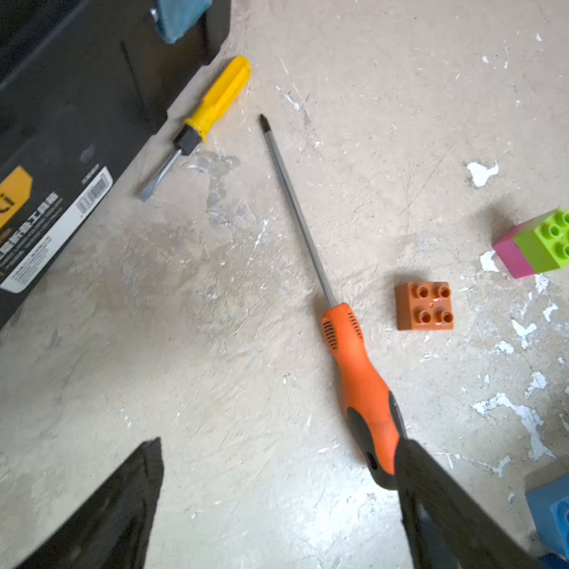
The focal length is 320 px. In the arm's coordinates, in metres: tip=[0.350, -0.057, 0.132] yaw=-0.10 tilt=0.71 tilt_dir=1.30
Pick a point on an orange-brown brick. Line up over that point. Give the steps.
Orange-brown brick: pixel (423, 299)
Going straight down, the gripper lands at: (258, 404)
Offset right in the picture ≈ 0.111 m
Offset up in the picture ≈ 0.063 m
Picture right, in the arm's axes = (cos(yaw), sin(yaw)) = (cos(-0.10), sin(-0.10)) = (0.995, -0.100)
Picture up, in the arm's axes = (-sin(yaw), cos(yaw)) = (0.100, 0.995)
Move = offset right · picture right + offset up · picture up = 0.111 · (0.995, -0.100) + 0.063 · (0.100, 0.995) = (0.117, 0.052) m
Goal = tip + move = (0.350, -0.057) + (0.117, 0.052) = (0.467, -0.005) m
Length of the move = √(0.117² + 0.052²) = 0.128 m
Lined up before the move (within 0.02 m)? 0.128 ≥ 0.02, so no
